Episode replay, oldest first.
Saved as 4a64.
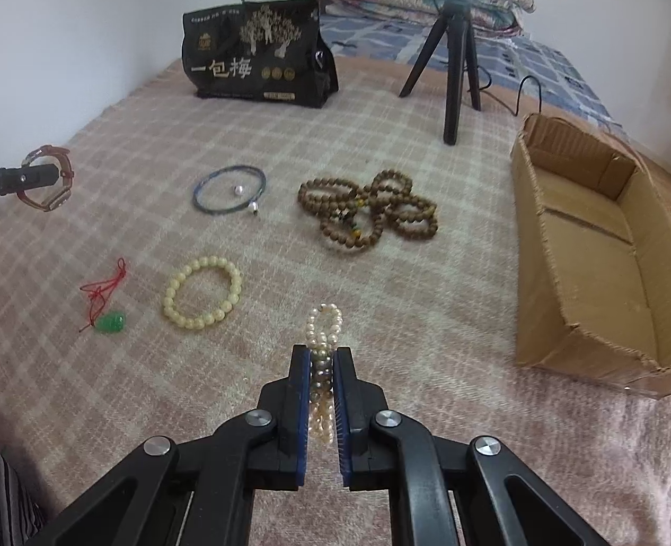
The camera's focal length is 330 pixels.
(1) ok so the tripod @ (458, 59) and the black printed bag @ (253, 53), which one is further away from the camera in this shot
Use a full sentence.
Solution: Seen from the camera, of the tripod @ (458, 59) and the black printed bag @ (253, 53) the further one is the black printed bag.
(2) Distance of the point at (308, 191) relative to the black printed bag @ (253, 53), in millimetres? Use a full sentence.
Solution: The black printed bag @ (253, 53) and the point at (308, 191) sit about 258 mm from each other.
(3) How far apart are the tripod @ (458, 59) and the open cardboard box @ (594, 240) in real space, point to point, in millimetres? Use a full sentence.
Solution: The segment joining the tripod @ (458, 59) and the open cardboard box @ (594, 240) has a length of 245 mm.
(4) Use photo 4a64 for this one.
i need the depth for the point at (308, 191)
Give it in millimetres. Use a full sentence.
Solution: The z-distance from the camera to the point at (308, 191) is 285 mm.
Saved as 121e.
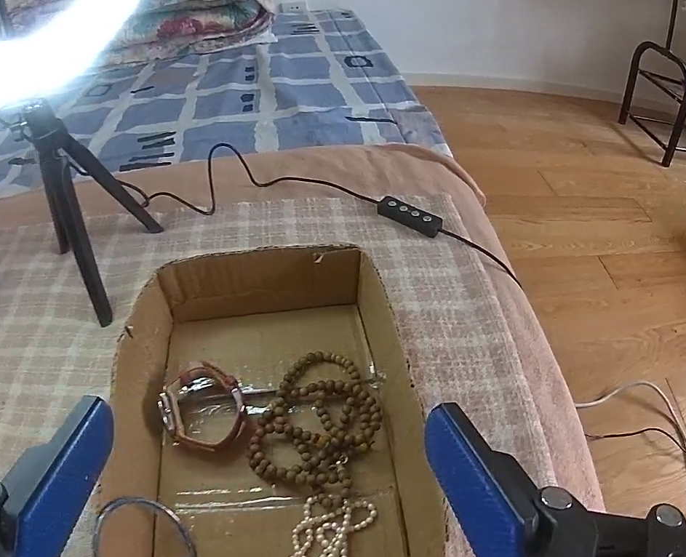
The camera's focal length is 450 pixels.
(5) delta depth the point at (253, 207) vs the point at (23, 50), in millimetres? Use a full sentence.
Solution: Along the depth axis, the point at (253, 207) lies beyond the point at (23, 50) by 248 mm.
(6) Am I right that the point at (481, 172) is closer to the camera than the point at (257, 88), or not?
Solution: no
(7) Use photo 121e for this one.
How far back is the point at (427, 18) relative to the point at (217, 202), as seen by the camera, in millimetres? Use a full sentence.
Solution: With the point at (217, 202) set to zero depth, the point at (427, 18) sits at 943 mm.
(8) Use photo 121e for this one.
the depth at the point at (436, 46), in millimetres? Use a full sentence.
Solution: The distance between the lens and the point at (436, 46) is 1513 mm.
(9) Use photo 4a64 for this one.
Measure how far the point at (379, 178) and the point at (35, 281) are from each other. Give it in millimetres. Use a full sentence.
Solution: The straight-line distance between the point at (379, 178) and the point at (35, 281) is 368 mm.
